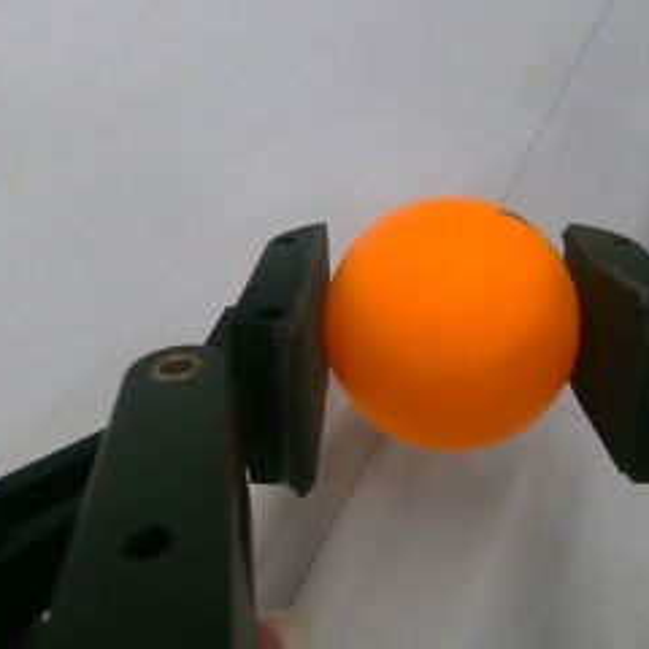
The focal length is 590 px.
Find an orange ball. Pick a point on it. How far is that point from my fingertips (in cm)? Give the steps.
Where the fingertips would meet: at (433, 299), depth ≈ 10.8 cm
Orange ball: at (450, 304), depth ≈ 7.0 cm
Forward = object depth - fingertip depth = 7.0 - 10.8 = -3.8 cm
Right of the fingertips ≈ 0.0 cm
Down from the fingertips ≈ 0.2 cm
Distance = sqrt(forward^2 + right^2 + down^2) = sqrt((-3.8)^2 + 0.0^2 + 0.2^2) = 3.8 cm
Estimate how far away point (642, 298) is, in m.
0.075
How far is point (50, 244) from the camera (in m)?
0.130
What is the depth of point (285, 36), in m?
0.175
